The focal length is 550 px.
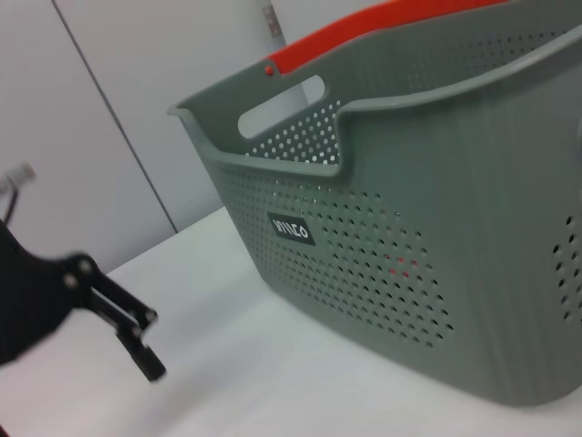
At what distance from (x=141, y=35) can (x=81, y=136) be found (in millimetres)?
156

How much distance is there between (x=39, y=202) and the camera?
73.5 centimetres

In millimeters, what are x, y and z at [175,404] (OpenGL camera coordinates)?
(-97, -146, -443)

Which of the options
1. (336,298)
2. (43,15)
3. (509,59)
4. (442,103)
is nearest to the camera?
(442,103)

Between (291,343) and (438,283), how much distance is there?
0.194 meters

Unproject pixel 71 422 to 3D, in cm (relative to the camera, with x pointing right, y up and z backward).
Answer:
(-19.3, -17.3, -47.8)

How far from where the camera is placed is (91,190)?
2.500 ft

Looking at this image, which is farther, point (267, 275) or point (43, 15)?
point (43, 15)

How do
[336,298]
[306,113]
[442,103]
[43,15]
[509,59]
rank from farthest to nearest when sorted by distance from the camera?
[43,15] → [306,113] → [509,59] → [336,298] → [442,103]

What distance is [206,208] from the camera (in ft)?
2.755

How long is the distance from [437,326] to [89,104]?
0.594 m

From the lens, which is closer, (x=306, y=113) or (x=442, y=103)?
(x=442, y=103)

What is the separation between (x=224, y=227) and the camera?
0.736 m

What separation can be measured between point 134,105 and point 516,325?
24.63 inches

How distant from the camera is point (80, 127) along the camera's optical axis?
0.739 metres

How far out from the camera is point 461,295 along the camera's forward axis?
0.921ft

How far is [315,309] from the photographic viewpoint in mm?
445

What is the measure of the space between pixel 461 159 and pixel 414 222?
0.049 metres

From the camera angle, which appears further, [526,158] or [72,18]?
[72,18]

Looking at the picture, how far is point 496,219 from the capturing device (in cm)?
24.9

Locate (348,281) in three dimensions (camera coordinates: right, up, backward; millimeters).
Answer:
(35, -40, -363)

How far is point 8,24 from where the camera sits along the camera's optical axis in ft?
2.221

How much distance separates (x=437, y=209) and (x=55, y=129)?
2.016 ft
